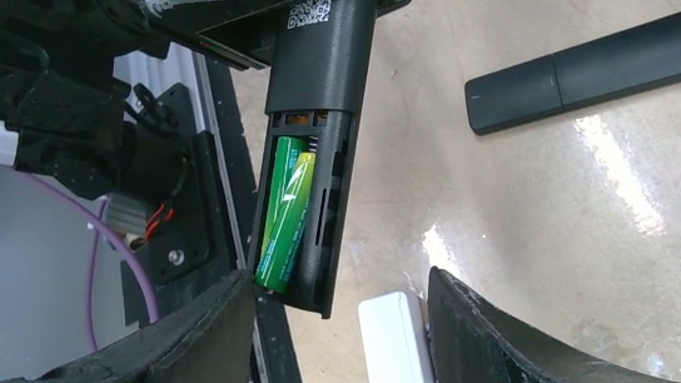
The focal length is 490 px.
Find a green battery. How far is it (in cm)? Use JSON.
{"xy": [278, 260], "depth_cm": 14.8}
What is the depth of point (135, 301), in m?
0.442
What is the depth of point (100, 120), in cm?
32.1
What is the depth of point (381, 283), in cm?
33.1
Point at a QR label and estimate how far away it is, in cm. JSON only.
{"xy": [308, 11], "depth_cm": 15.2}
